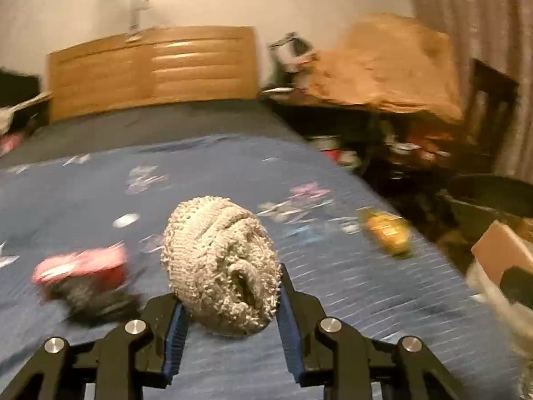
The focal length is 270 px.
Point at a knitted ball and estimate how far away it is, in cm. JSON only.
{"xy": [221, 267], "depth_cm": 8.6}
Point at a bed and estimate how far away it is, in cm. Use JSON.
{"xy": [8, 226], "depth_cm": 47.3}
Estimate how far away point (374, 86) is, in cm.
128.8
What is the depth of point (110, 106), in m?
1.661
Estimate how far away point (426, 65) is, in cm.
109.7
